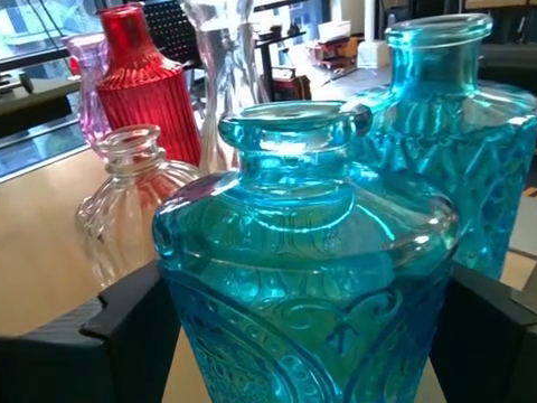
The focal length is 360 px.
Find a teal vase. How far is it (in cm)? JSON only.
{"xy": [303, 279], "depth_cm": 5.7}
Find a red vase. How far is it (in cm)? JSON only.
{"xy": [143, 91], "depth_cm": 22.6}
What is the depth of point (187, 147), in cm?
25.2
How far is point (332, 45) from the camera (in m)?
4.171
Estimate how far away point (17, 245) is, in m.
0.241
